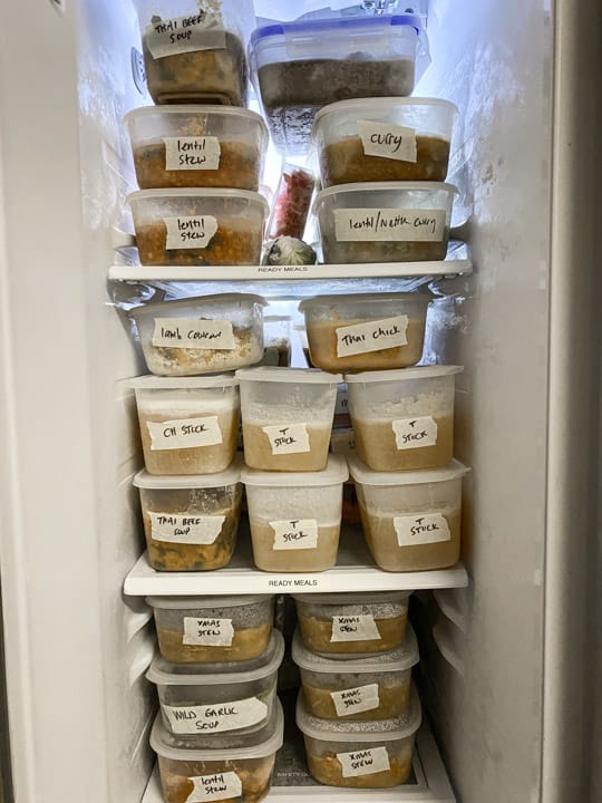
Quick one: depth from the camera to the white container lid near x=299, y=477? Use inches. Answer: 32.5 in
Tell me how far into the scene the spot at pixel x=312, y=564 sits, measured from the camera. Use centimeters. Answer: 82.6 cm
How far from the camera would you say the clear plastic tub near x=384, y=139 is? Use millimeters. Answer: 799 mm
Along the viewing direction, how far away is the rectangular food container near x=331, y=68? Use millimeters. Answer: 822 mm
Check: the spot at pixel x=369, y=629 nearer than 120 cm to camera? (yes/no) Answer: yes
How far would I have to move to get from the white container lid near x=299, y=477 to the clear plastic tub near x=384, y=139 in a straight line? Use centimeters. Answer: 38.1 cm
